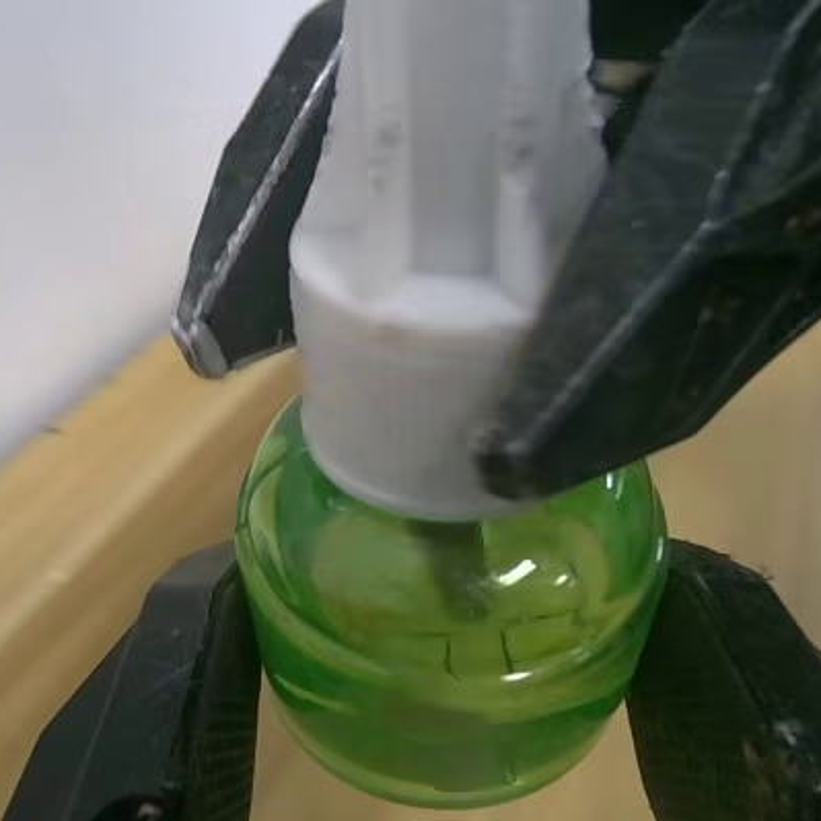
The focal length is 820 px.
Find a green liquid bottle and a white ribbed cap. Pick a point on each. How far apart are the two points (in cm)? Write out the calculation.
Green liquid bottle: at (447, 663), depth ≈ 7.0 cm
White ribbed cap: at (461, 169), depth ≈ 5.2 cm
Gap in the image plane ≈ 3.5 cm
Depth gap = 7.0 − 5.2 = 1.8 cm
Total distance = √(gap in the image plane² + depth gap²) = √(3.5² + 1.8²) = 3.9 cm
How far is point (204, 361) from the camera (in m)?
0.075
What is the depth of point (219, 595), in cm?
7.5
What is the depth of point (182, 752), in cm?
6.0
